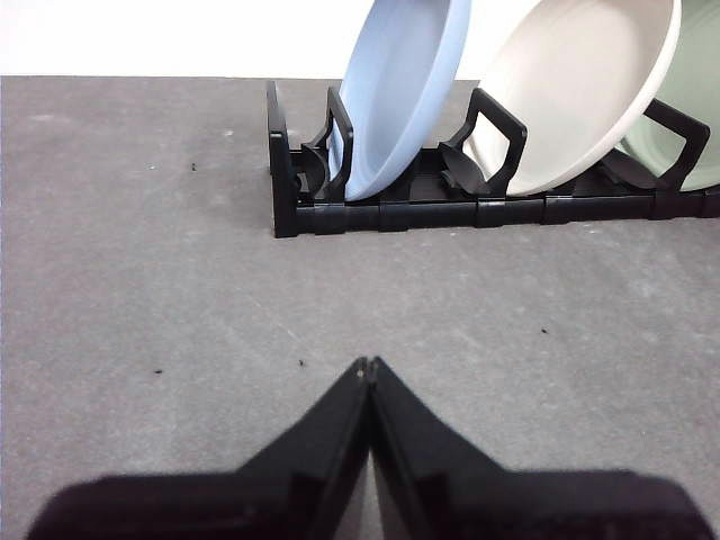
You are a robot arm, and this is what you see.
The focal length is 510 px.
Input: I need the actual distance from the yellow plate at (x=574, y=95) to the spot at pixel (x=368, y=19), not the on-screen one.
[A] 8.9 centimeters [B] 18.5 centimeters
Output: [B]
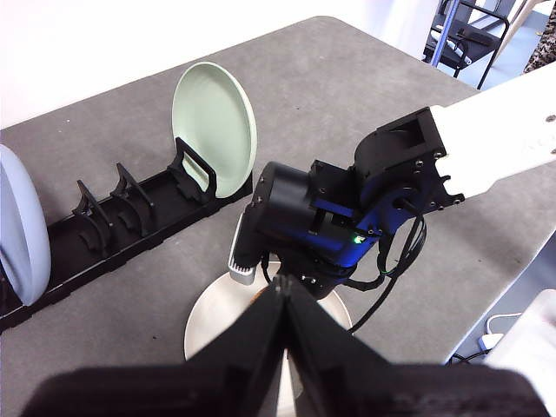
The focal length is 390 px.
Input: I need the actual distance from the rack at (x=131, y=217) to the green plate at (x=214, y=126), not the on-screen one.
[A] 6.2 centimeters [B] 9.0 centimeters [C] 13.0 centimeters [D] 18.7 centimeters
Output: [D]
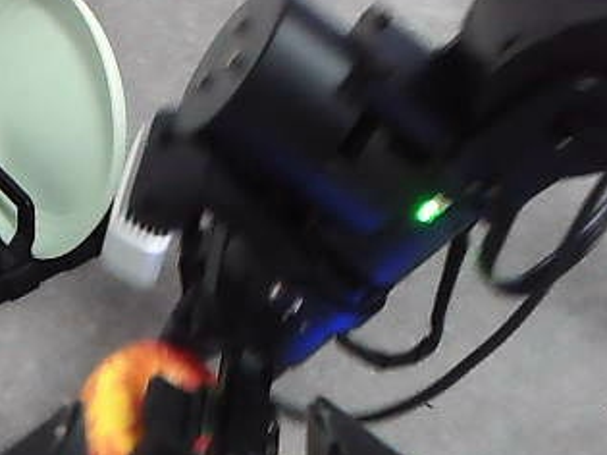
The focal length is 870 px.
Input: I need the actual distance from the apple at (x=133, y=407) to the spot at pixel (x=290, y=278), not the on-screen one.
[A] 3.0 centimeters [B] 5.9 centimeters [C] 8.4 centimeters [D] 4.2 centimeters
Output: [C]
